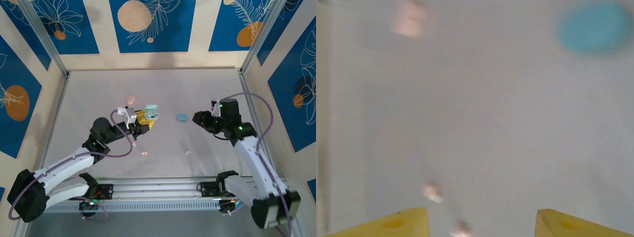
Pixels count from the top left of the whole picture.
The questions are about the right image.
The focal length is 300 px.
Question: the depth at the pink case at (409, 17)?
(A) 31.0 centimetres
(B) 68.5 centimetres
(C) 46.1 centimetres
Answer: (C) 46.1 centimetres

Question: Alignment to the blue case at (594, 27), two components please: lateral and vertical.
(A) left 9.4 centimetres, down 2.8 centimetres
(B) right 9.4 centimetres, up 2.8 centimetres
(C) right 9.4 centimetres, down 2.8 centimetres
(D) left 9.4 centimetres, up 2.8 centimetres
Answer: (B) right 9.4 centimetres, up 2.8 centimetres

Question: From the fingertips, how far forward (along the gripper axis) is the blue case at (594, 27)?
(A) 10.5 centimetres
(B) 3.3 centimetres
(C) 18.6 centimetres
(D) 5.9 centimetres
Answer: (C) 18.6 centimetres

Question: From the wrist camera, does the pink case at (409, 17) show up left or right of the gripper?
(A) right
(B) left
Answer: (B) left

